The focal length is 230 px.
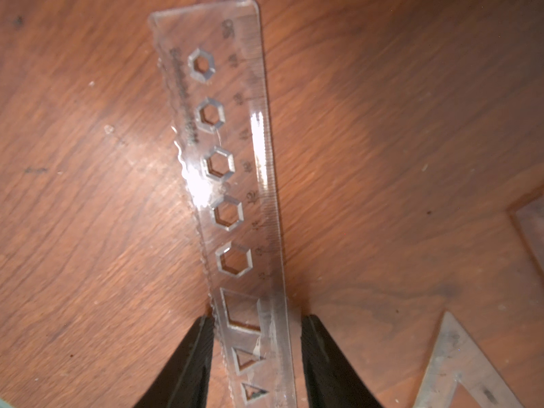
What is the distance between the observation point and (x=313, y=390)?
0.276 feet

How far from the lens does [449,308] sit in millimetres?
101

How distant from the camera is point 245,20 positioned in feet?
0.214

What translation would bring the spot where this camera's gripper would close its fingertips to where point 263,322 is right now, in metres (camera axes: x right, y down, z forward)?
(0.000, -0.002, 0.004)

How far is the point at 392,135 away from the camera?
0.077 meters

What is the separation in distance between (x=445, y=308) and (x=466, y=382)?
0.045 m

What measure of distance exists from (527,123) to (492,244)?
41 millimetres

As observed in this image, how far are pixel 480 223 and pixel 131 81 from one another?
0.130 m

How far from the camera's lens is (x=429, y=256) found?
0.304 ft

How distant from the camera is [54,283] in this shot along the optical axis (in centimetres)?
9.0

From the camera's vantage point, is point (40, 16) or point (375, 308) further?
point (375, 308)

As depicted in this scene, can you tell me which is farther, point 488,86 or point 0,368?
point 0,368

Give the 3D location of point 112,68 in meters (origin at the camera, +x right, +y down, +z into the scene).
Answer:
(-0.049, -0.039, 0.067)

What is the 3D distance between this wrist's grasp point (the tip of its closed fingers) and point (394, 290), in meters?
0.056

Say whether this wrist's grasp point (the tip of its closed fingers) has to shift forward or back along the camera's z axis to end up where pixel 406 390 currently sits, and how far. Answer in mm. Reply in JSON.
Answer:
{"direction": "forward", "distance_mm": 20}

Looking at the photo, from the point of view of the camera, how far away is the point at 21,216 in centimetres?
8.1

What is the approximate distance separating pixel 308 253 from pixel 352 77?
5.9 cm

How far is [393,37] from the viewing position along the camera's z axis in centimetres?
6.9

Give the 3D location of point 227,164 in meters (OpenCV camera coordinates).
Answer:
(-0.016, -0.013, 0.078)

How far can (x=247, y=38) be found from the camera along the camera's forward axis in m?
0.067

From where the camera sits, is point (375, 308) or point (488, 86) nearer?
point (488, 86)

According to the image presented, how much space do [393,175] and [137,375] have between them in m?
0.139

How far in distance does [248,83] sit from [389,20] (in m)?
0.044

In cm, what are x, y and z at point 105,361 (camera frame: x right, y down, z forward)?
(-7.8, 6.9, 10.4)

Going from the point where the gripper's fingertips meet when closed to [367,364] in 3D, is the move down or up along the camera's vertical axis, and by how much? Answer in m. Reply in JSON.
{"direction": "down", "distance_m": 0.020}
